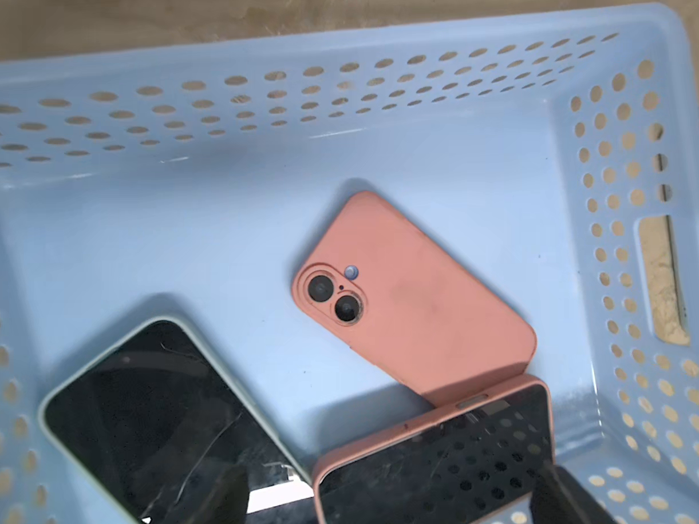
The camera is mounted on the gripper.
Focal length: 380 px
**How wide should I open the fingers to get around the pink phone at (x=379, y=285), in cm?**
Roughly 7.1 centimeters.

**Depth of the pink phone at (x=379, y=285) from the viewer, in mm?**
The pink phone at (x=379, y=285) sits about 211 millimeters away.

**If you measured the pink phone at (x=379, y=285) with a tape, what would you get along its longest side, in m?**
close to 0.135 meters

